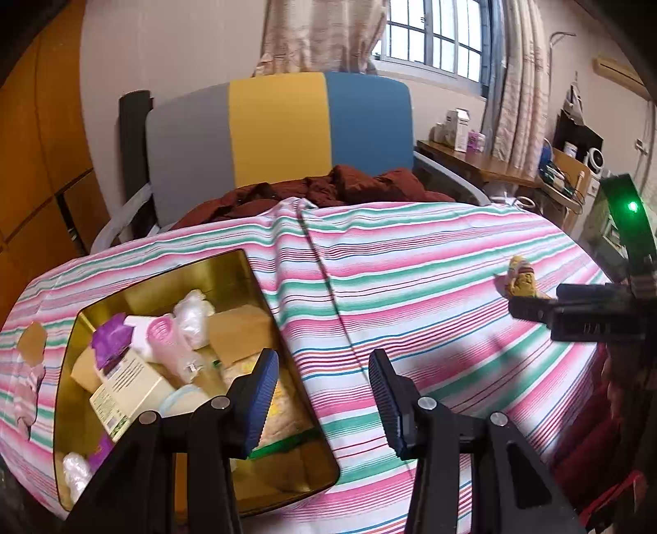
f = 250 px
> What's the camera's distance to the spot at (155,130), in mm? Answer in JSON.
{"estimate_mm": 706}
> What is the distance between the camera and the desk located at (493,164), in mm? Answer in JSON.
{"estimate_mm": 946}
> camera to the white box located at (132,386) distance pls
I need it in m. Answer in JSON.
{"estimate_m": 0.162}
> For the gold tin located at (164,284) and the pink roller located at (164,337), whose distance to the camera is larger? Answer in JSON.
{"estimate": "gold tin"}
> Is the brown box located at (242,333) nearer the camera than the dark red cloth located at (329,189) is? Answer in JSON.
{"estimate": true}
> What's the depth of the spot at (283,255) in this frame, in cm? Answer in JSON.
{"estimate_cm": 36.9}
